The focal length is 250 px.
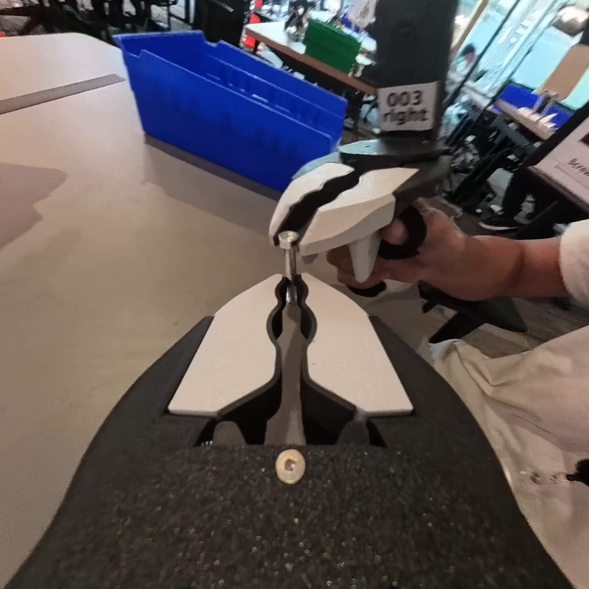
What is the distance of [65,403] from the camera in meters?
0.160

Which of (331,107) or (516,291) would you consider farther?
(331,107)

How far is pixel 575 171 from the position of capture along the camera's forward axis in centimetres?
52.8

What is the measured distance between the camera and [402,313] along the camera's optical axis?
0.311m

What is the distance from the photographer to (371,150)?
0.176m

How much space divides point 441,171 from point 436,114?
6.4cm

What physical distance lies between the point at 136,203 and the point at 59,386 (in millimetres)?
205

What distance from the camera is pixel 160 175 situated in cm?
32.6

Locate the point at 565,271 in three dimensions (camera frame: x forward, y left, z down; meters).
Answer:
(0.301, -0.330, -0.029)

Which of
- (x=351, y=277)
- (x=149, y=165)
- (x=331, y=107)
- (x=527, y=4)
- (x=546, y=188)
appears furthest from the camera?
(x=527, y=4)

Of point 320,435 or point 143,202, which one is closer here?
point 320,435

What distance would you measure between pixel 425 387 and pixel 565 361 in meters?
0.401

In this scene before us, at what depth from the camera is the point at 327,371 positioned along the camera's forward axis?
0.240 ft

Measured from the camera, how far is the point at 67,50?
1.496ft

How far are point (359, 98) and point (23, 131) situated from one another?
181.2 cm

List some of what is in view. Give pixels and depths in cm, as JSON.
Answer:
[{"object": "blue bin", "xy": [229, 105], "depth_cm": 30.8}, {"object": "grey table", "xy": [95, 255], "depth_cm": 22.9}, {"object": "silver bolt", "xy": [289, 258], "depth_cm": 12.6}]

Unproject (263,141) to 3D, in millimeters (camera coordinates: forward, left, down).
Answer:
(334, 41, -207)

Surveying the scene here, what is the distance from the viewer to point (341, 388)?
0.224ft
